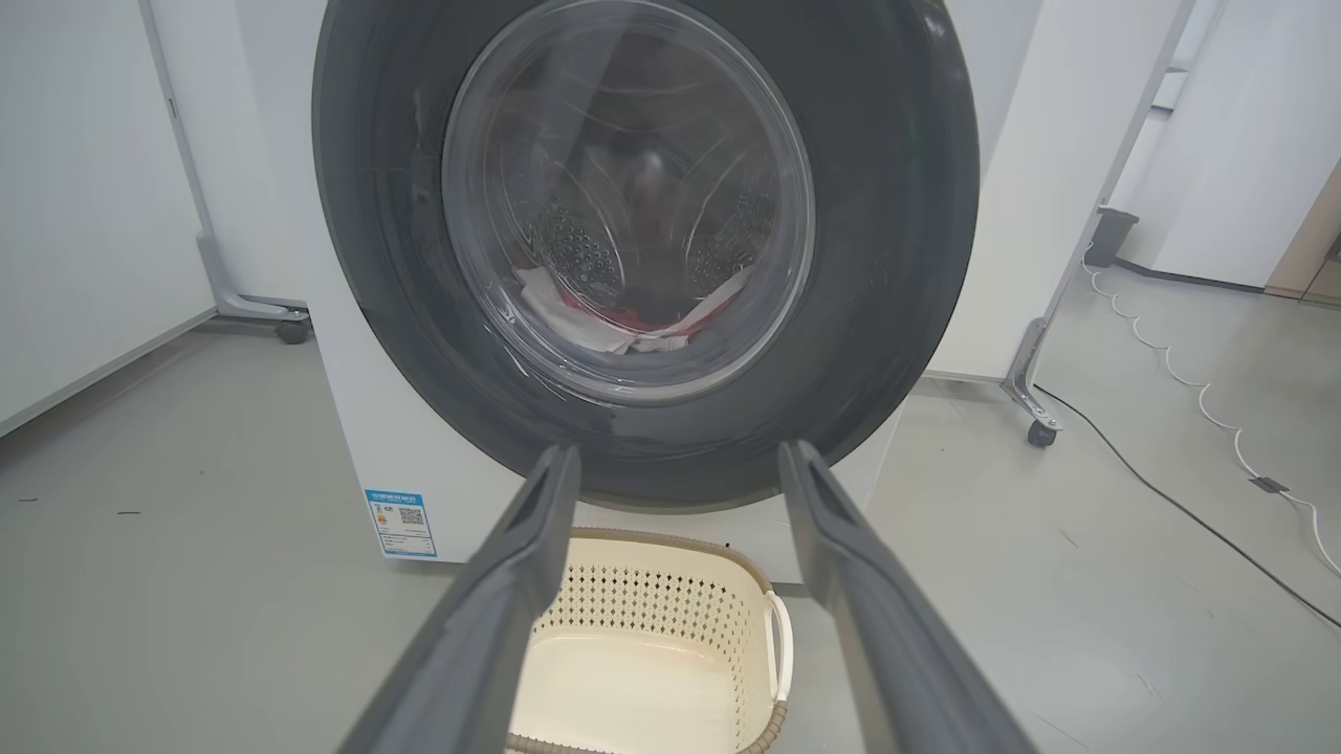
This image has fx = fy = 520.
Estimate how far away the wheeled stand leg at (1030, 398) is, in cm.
105.4
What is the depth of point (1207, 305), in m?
2.003
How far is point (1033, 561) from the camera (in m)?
0.721
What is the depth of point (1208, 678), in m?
0.577
